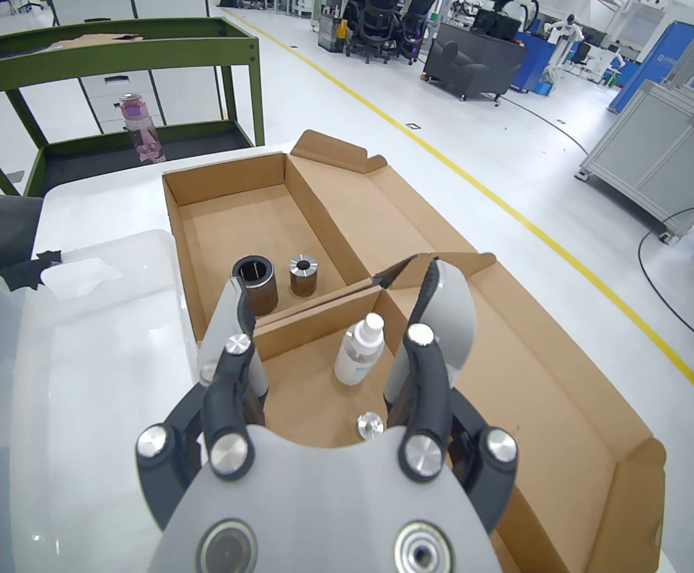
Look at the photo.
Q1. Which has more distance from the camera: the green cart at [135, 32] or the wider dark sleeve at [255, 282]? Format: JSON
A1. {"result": "green cart"}

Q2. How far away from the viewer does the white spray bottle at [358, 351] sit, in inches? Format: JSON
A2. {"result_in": 9.2}

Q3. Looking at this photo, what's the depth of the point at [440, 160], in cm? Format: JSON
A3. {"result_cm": 194.4}

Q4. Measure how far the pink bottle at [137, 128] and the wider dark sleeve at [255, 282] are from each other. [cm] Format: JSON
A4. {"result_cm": 76.7}

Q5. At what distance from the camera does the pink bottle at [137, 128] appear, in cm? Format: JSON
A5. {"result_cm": 71.2}

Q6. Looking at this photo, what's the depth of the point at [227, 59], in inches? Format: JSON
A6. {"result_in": 23.1}

